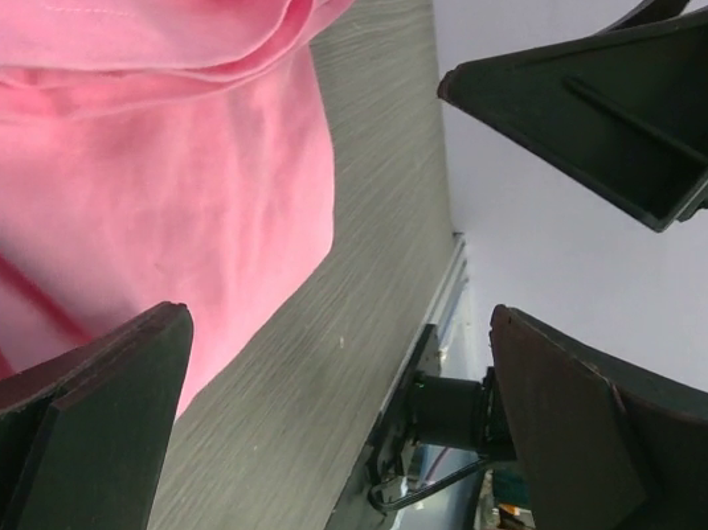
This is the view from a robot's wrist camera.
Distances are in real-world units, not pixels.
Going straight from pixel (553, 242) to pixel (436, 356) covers 25 cm.
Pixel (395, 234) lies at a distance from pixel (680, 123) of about 31 cm.
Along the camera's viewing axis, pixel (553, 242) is 69 cm out.
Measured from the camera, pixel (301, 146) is 26 cm away.
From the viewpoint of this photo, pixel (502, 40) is 59 cm away.
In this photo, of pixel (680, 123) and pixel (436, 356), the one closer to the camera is pixel (680, 123).
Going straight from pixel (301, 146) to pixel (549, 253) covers 53 cm.
